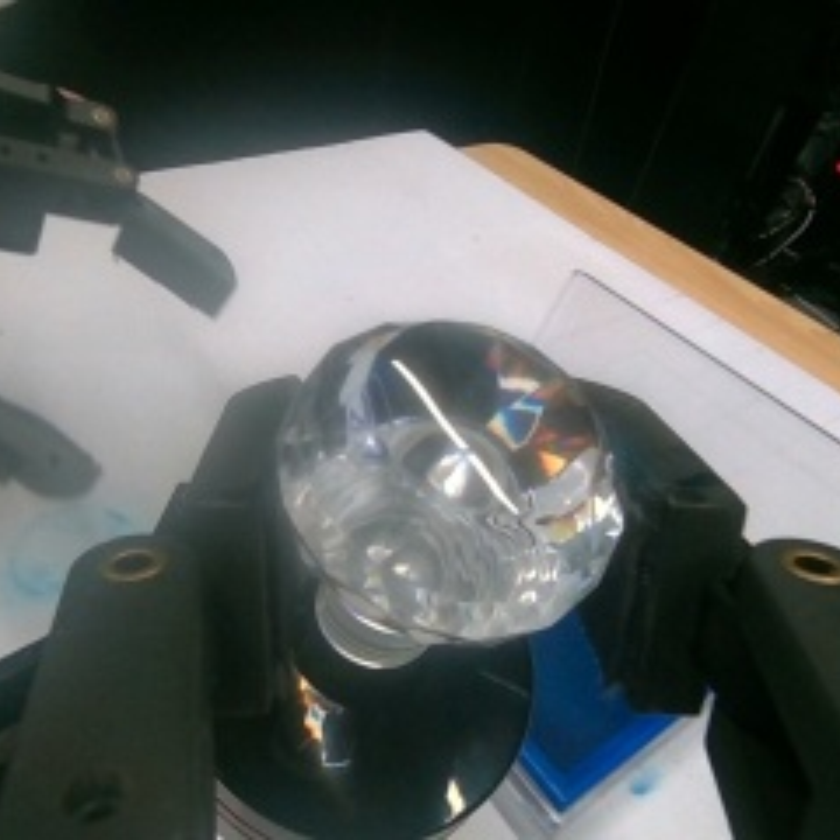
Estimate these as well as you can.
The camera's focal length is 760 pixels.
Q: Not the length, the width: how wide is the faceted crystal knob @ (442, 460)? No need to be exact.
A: I'd say 36 mm.
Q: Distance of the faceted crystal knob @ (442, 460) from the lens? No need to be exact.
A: The faceted crystal knob @ (442, 460) sits about 82 mm away.
